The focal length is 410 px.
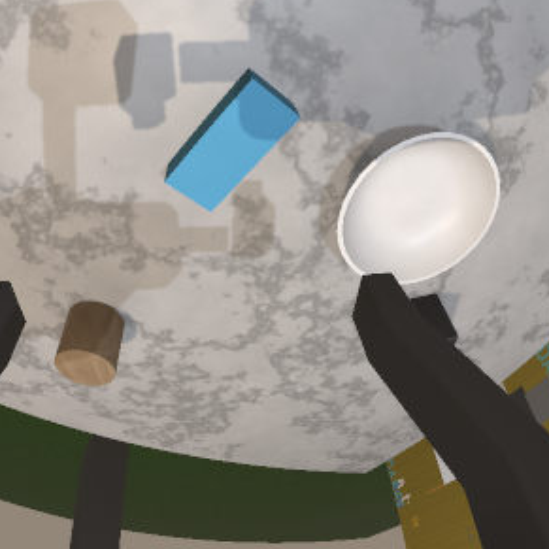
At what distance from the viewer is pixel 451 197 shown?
25.0 centimetres

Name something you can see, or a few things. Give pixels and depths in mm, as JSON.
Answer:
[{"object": "bowl", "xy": [419, 206], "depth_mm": 253}, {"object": "cylinder", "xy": [91, 344], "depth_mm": 255}, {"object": "block", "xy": [231, 140], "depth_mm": 190}]

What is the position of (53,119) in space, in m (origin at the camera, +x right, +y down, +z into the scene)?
(-0.117, -0.080, 0.187)

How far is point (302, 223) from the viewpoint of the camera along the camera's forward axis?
0.838 ft

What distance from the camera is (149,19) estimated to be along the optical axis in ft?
0.529

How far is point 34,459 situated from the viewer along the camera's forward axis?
2.219 meters

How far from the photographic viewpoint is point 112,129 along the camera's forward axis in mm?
197

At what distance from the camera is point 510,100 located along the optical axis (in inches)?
8.37

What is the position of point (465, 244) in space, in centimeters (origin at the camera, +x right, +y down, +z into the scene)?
(12.8, -1.7, 25.7)

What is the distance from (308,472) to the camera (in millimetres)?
2551

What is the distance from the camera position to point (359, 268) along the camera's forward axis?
0.253 metres
